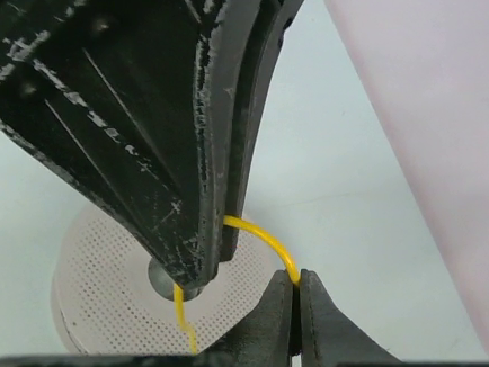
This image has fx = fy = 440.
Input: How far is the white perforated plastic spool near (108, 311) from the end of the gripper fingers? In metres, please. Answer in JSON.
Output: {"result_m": 0.262}
